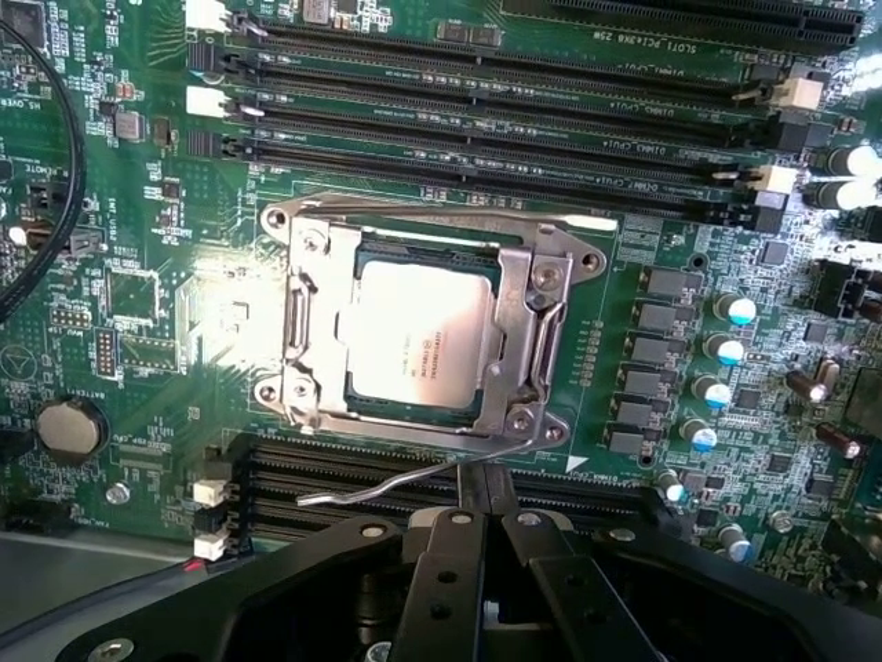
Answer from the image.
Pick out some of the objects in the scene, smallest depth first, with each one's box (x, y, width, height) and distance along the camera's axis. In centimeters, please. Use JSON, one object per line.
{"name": "black cable", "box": [0, 18, 87, 306], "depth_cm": 14.2}
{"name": "black memory slot", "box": [255, 19, 504, 89], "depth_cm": 14.4}
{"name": "silver cylindrical capacitor", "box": [824, 145, 58, 33], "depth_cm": 14.4}
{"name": "silver cylindrical capacitor", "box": [803, 179, 75, 32], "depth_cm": 14.4}
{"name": "black memory slot", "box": [251, 65, 478, 83], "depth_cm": 14.7}
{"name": "black memory slot", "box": [243, 103, 465, 82], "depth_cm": 15.0}
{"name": "black memory slot", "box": [237, 139, 471, 82], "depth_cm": 15.3}
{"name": "silver cylindrical capacitor", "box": [712, 294, 45, 31], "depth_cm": 15.4}
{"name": "metal CPU socket bracket", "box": [254, 194, 354, 258], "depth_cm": 15.5}
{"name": "silver cylindrical capacitor", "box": [703, 334, 43, 31], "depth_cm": 15.7}
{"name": "black cable", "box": [0, 561, 190, 90], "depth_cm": 15.7}
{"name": "green computer motherboard", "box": [0, 0, 882, 590], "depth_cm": 15.9}
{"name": "silver cylindrical capacitor", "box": [692, 375, 40, 35], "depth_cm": 16.1}
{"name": "silver cylindrical capacitor", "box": [786, 371, 42, 33], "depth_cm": 16.1}
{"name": "silver cylindrical capacitor", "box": [679, 418, 39, 34], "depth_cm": 16.4}
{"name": "silver cylindrical capacitor", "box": [814, 422, 47, 37], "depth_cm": 16.6}
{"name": "silver cylindrical capacitor", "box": [656, 469, 29, 33], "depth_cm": 17.3}
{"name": "silver cylindrical capacitor", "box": [718, 523, 34, 40], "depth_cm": 17.8}

